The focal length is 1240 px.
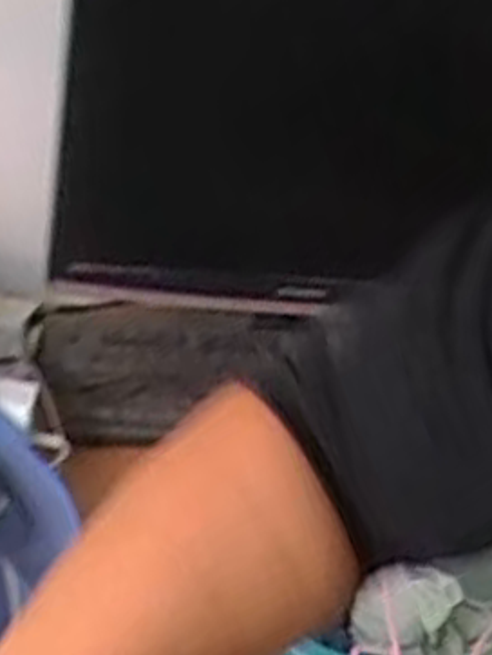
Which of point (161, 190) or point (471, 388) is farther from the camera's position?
point (161, 190)

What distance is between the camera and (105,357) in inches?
41.27

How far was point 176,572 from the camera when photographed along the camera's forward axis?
14.01 inches

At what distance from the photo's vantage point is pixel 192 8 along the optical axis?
0.977 meters

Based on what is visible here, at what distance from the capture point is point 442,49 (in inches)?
40.07

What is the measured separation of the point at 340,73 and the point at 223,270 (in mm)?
181

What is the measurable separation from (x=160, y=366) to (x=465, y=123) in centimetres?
31.1

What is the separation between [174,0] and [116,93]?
8.2 centimetres

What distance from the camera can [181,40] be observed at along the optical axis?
97.7cm

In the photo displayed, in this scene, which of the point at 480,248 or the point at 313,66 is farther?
the point at 313,66

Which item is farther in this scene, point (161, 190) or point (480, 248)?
point (161, 190)

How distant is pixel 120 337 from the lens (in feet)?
3.528

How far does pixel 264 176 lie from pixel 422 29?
0.524ft

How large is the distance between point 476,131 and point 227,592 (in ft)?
2.467

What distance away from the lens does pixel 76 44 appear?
40.60 inches

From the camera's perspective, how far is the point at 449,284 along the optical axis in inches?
13.61

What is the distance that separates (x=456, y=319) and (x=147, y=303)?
2.504 ft

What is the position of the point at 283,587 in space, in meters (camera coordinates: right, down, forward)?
(0.012, 0.079, 0.374)

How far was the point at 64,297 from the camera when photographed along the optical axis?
1.089 m

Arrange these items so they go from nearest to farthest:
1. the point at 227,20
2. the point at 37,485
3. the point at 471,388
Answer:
the point at 471,388
the point at 37,485
the point at 227,20

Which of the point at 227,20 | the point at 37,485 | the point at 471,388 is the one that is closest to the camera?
the point at 471,388

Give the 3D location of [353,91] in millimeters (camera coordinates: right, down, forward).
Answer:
(82, -180, 1017)

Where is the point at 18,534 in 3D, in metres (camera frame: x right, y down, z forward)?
(-0.162, 0.147, 0.870)
